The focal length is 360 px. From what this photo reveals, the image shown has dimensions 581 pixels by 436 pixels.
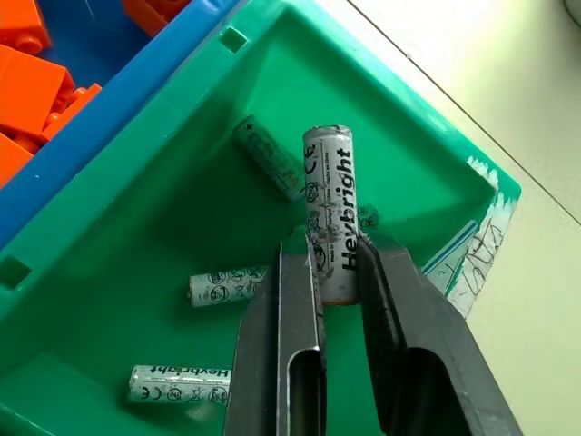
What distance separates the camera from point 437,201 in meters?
0.157

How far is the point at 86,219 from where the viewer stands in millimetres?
88

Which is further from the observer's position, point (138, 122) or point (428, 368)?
point (138, 122)

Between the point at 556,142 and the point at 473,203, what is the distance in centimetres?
19.4

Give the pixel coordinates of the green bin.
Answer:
[119,218]

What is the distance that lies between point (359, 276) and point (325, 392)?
3.4 cm

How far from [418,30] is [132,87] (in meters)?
0.212

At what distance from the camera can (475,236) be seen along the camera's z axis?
13.3 cm

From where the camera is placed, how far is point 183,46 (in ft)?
0.366

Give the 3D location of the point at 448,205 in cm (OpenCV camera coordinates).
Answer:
(7.0, -0.5, 15.5)

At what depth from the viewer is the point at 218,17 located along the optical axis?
121 millimetres

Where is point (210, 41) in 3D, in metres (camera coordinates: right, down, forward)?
(-0.022, -0.052, 0.104)

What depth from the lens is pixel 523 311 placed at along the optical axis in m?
0.230

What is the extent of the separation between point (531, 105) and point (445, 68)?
0.282ft

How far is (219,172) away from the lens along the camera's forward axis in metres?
0.178

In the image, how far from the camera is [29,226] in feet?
0.274

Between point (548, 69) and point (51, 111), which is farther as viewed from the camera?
point (548, 69)

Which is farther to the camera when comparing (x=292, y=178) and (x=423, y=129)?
(x=292, y=178)
